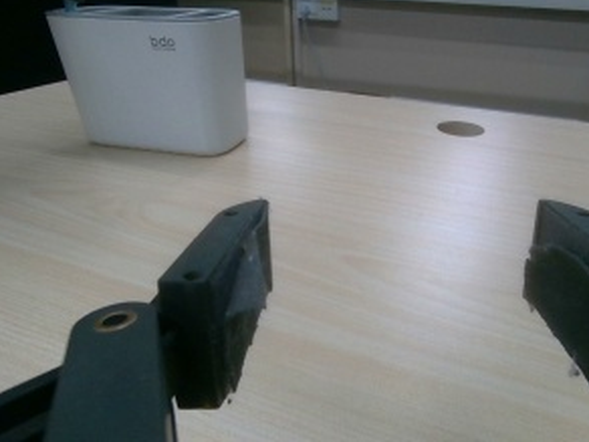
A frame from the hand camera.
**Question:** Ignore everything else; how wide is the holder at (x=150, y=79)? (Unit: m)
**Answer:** around 0.148 metres

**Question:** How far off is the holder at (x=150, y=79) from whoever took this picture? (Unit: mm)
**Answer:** around 352 millimetres

